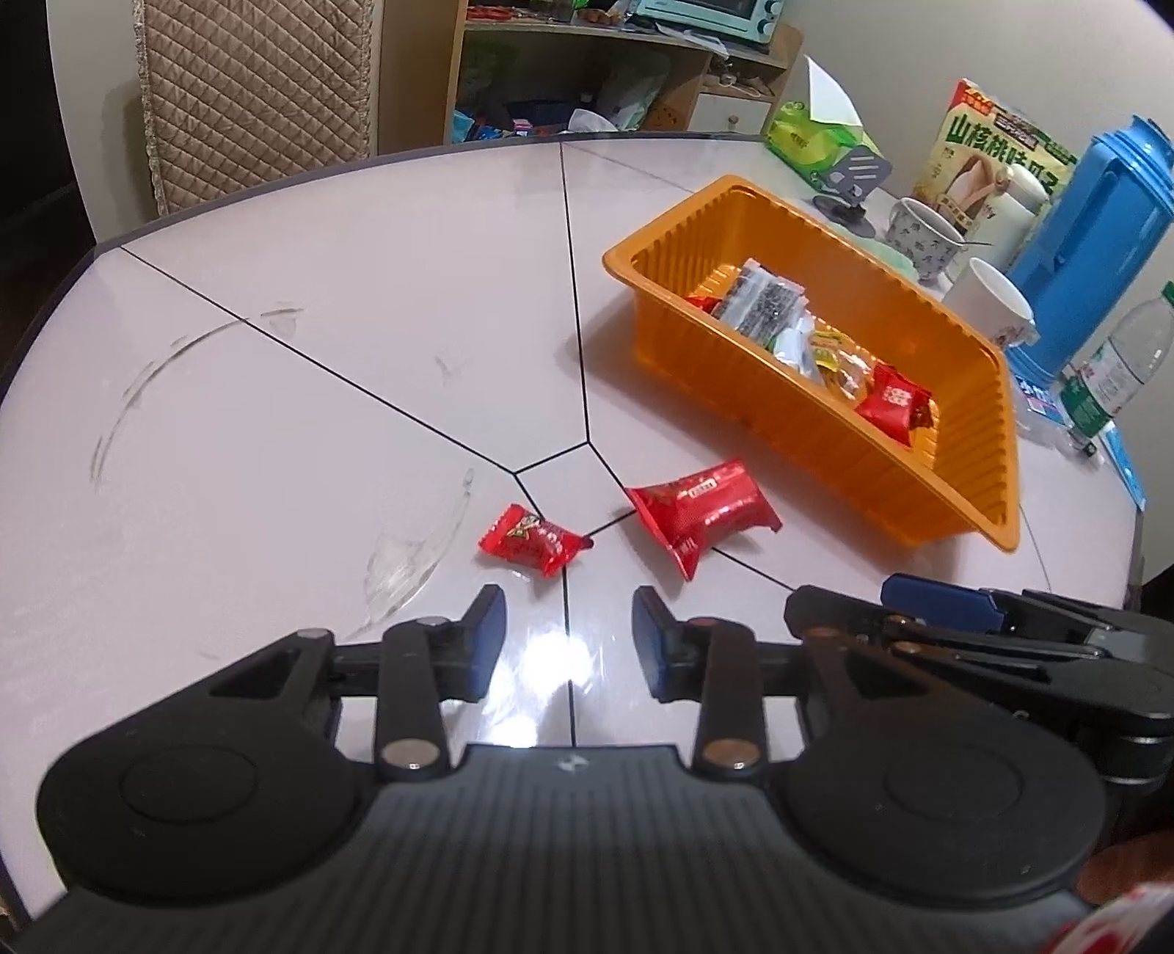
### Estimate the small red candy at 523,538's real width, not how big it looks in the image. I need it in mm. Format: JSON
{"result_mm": 20}

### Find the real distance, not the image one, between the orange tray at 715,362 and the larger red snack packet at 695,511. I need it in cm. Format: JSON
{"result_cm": 9.1}

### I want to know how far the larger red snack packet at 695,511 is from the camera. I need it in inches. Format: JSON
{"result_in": 9.3}

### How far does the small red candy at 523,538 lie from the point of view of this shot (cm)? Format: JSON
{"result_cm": 22.6}

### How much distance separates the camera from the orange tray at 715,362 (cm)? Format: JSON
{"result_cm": 28.3}

